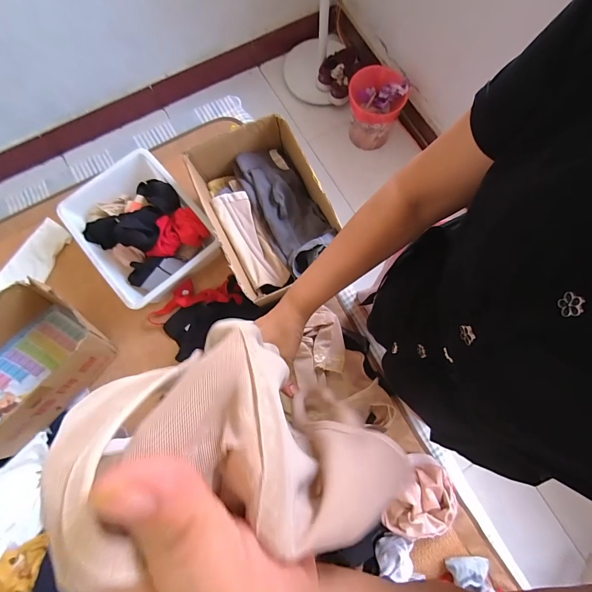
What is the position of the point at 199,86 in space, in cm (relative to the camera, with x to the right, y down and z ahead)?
(-43.5, -96.1, 149.6)

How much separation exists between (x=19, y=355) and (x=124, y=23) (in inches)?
52.43

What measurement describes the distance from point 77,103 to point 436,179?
1633 millimetres

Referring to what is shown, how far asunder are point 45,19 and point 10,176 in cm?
66.6

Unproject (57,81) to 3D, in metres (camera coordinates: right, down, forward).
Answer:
(-0.914, -0.832, 1.303)

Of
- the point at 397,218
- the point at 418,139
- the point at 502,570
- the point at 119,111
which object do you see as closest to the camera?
the point at 397,218

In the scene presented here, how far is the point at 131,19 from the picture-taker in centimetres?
133.6

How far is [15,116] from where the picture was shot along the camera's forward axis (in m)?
1.32

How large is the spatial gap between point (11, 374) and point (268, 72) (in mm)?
1531

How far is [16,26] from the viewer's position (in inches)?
43.79

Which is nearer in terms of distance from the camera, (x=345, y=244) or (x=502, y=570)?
(x=345, y=244)

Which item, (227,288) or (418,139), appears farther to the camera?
(418,139)

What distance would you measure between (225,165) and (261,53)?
95.7 cm

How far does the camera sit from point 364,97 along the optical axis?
1285mm

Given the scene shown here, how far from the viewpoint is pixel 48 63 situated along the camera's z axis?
1253 millimetres

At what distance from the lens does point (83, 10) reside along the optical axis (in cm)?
119.5

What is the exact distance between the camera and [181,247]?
2.848 feet

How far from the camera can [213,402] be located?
118mm

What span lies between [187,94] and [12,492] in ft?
5.05

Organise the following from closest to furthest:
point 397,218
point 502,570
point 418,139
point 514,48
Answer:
point 397,218
point 502,570
point 514,48
point 418,139

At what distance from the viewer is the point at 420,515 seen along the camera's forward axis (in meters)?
0.72

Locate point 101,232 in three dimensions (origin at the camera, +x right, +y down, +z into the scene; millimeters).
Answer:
(-490, -164, 867)

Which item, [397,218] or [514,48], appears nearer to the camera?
[397,218]
